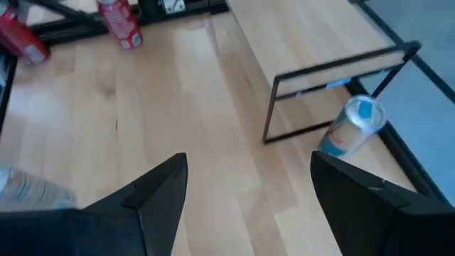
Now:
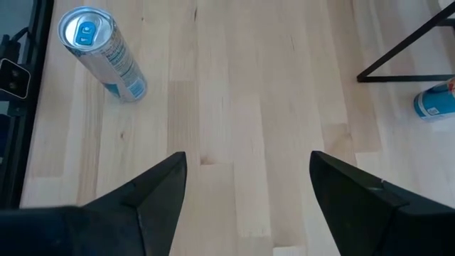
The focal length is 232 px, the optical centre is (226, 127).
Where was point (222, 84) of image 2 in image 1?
hidden
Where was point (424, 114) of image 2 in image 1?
hidden
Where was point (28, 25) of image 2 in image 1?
out of view
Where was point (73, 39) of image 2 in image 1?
out of view
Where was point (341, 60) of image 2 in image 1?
[245, 128]
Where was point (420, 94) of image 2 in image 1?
[320, 140]
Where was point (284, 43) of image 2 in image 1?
[193, 128]
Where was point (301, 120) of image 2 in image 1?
[217, 194]
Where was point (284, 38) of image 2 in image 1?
[192, 123]
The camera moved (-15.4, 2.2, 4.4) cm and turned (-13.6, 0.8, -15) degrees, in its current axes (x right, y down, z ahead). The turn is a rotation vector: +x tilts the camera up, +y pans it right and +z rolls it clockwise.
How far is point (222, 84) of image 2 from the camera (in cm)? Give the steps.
Match in image 1: hidden, so can't triangulate
Estimated depth ≈ 36.3 cm
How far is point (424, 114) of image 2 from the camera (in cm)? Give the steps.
Match in image 1: hidden, so can't triangulate
Estimated depth ≈ 36.7 cm
